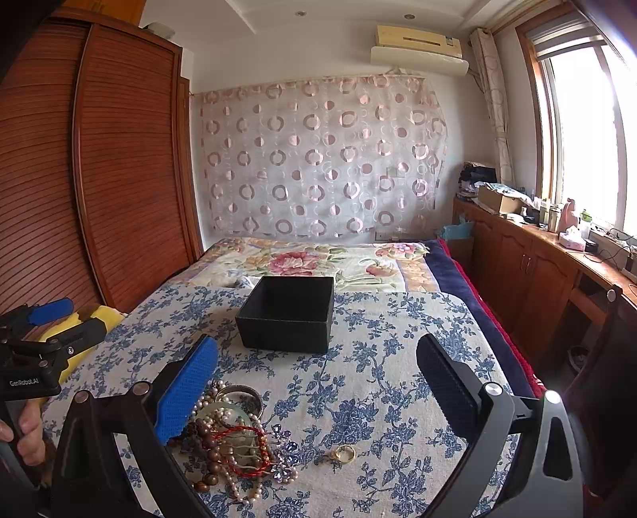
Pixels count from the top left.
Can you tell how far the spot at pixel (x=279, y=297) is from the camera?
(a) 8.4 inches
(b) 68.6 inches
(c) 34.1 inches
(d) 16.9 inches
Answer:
(d) 16.9 inches
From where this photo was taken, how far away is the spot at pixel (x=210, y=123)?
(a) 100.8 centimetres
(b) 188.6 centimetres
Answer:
(b) 188.6 centimetres
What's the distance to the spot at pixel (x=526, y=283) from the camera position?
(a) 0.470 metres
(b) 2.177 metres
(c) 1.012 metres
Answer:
(c) 1.012 metres
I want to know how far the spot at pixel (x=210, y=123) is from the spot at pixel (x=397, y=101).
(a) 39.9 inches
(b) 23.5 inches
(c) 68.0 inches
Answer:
(c) 68.0 inches
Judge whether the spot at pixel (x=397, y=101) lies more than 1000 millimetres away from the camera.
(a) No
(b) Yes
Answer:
(b) Yes
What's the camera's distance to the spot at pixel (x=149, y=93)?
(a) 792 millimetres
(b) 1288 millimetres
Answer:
(a) 792 millimetres
